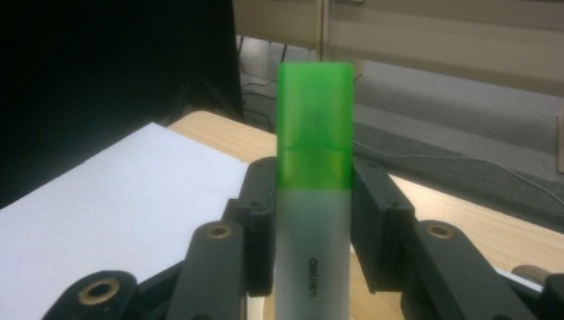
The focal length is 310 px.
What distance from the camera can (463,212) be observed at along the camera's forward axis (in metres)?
0.362

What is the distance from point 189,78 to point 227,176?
101.1 centimetres

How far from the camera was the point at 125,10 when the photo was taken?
932mm

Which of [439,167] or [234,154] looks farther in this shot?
[439,167]

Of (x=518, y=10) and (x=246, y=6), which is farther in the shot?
(x=246, y=6)

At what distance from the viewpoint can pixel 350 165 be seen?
82 mm

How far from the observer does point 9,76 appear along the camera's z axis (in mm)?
702

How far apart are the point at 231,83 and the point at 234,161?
100.4 centimetres

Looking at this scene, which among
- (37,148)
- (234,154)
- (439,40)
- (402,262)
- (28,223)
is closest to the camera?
(402,262)

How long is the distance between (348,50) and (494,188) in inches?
36.20

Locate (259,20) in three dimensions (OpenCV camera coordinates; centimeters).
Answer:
(-12.4, -77.2, 169.2)

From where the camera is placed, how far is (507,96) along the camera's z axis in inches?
73.94

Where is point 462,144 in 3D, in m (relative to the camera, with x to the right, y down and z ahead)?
(0.918, -0.079, 1.543)

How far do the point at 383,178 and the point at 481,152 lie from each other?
1699 millimetres

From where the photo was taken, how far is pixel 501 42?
1200mm

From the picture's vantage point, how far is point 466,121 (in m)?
1.690

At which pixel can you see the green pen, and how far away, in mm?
(314, 203), 79 mm

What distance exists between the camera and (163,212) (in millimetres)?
356
